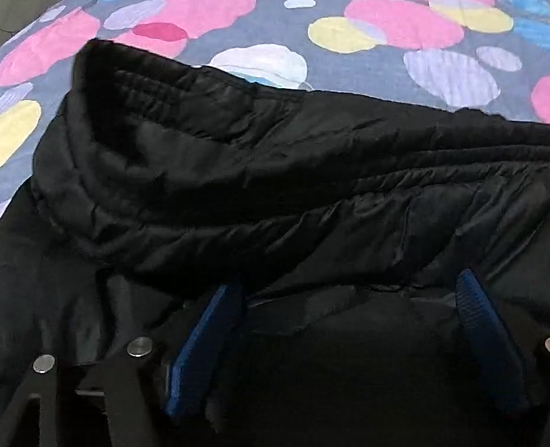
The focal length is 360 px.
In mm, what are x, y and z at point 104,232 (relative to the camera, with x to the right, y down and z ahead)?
(-64, 5, 126)

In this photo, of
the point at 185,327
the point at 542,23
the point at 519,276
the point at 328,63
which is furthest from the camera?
the point at 542,23

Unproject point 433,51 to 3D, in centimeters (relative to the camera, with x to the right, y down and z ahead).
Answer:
(12.6, -14.2, 25.3)

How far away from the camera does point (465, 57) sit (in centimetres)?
24.7

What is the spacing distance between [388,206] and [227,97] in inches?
3.42

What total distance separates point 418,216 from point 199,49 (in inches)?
9.18

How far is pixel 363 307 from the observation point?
0.438 ft

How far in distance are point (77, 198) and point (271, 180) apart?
0.255 feet

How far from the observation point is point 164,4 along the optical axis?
346 millimetres

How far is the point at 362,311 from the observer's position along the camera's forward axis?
0.434ft

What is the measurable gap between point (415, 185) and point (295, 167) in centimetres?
4.6

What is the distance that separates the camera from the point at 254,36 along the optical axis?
27.8cm

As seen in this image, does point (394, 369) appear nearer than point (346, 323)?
Yes

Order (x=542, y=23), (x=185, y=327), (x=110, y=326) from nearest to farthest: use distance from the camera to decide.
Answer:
(x=185, y=327)
(x=110, y=326)
(x=542, y=23)

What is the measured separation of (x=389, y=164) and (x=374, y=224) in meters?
0.02

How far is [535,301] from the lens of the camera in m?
0.11

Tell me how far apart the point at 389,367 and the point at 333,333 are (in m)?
0.03

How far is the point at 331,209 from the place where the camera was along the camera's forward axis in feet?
0.42

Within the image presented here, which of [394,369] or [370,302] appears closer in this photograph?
[394,369]

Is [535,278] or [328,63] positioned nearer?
[535,278]

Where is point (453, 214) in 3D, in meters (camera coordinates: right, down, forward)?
(0.065, -0.003, 0.122)

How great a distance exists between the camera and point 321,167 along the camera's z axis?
0.399 feet

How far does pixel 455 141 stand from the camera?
0.12 meters
